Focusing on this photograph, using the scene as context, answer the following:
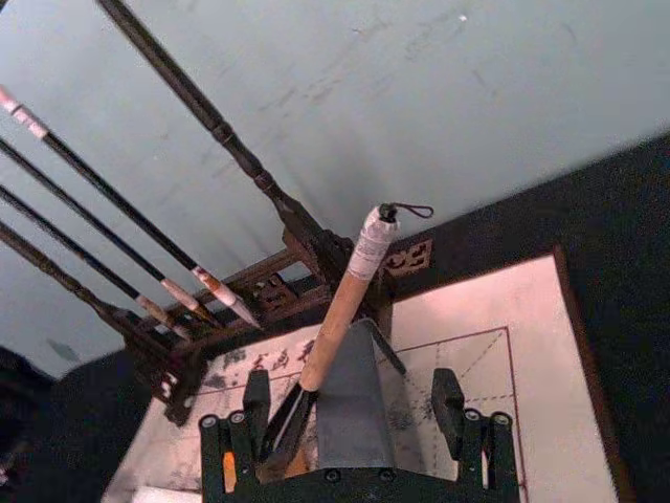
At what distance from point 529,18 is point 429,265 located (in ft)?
0.661

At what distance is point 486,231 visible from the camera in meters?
0.359

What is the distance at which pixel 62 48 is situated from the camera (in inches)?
14.36

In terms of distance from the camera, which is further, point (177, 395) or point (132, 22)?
point (177, 395)

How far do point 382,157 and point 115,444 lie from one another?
18.54 inches

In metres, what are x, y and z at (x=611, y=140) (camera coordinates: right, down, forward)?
(0.222, -0.088, 0.325)

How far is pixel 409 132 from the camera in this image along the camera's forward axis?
0.356m

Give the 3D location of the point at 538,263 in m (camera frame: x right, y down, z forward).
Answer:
(0.148, 0.008, 0.294)

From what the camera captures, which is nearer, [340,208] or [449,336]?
[449,336]

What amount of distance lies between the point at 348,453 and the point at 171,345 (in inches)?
11.57

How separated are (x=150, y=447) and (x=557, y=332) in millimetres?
427

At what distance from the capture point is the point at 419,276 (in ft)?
1.220

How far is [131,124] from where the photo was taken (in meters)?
0.406

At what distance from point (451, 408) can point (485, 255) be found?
0.215 metres

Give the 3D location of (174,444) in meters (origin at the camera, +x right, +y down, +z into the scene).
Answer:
(-0.164, 0.200, 0.425)

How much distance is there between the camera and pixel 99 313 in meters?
0.407

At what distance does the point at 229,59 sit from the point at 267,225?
18.1 centimetres

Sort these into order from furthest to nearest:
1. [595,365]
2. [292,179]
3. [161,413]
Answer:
[161,413]
[292,179]
[595,365]

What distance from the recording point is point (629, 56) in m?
0.286

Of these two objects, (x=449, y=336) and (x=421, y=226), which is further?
(x=421, y=226)

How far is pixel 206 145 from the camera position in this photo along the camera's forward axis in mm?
406

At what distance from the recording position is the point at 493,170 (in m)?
0.363

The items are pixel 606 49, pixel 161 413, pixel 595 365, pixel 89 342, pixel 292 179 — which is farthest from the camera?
pixel 89 342
